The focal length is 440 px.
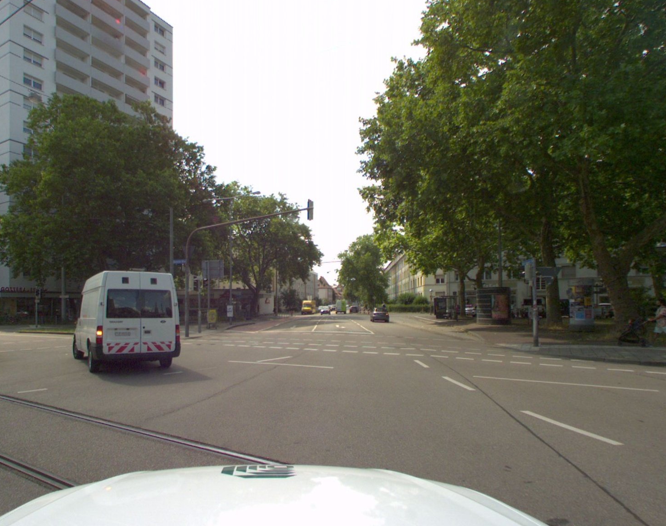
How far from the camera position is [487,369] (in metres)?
10.7

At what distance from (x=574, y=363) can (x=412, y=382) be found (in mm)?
6216

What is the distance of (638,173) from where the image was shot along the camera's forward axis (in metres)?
32.2

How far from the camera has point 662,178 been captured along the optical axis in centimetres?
2830

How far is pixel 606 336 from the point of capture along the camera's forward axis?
2153cm

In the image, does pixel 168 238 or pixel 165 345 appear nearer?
pixel 165 345

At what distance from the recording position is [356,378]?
8.97 m

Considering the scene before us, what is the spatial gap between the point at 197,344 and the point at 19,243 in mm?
26109

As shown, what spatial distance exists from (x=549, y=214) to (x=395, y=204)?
9217 mm

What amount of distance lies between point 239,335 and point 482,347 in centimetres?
1193

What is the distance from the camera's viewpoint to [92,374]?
8889 millimetres

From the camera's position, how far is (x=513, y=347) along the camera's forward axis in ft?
59.6

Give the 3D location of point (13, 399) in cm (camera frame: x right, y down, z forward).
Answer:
(-530, 222, 636)

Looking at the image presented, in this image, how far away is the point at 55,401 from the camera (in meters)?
6.32

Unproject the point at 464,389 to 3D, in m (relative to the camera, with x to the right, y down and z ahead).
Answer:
(2.17, 2.17, 8.05)

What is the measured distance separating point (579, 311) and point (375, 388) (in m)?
21.5

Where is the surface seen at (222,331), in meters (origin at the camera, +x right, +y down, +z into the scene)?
(-6.81, 4.08, 25.72)

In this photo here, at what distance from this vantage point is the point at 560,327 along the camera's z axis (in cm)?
2833

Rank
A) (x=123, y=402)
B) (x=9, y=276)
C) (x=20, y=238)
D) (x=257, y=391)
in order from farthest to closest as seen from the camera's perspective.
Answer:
(x=9, y=276)
(x=20, y=238)
(x=257, y=391)
(x=123, y=402)

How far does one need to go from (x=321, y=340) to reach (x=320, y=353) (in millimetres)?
5299

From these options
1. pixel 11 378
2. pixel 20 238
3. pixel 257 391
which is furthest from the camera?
pixel 20 238

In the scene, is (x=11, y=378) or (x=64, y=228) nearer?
(x=11, y=378)

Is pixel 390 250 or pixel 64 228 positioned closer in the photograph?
pixel 64 228
